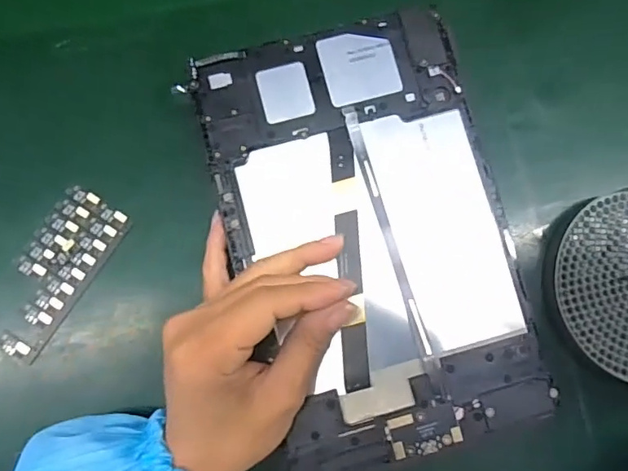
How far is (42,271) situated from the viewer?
30.7cm

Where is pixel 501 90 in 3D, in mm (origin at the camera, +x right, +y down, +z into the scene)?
(120, -93, 308)

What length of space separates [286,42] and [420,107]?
0.281 ft

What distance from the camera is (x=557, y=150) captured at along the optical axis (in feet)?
0.96

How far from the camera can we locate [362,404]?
10.25 inches

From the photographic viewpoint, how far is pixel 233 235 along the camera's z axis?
0.908ft

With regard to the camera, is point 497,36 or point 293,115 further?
point 497,36

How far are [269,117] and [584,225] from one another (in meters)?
0.19

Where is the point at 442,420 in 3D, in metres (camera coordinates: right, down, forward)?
(0.068, 0.098, 0.253)

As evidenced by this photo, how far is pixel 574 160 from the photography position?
0.29 m

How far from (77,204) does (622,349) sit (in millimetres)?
331

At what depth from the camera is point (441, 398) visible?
0.838 ft

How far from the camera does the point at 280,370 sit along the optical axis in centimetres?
23.5

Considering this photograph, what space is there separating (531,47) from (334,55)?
0.14 metres

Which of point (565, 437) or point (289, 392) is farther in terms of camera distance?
point (565, 437)

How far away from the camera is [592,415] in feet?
0.89

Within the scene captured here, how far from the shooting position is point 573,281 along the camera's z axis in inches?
10.86

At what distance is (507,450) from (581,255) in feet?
0.42

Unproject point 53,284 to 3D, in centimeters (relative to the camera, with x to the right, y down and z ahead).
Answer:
(-14.9, 2.9, 30.4)

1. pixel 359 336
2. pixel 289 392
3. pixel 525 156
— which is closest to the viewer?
pixel 289 392

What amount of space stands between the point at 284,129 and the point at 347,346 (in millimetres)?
125

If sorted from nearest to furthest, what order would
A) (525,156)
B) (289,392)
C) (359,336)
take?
(289,392)
(359,336)
(525,156)

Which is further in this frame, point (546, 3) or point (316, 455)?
point (546, 3)
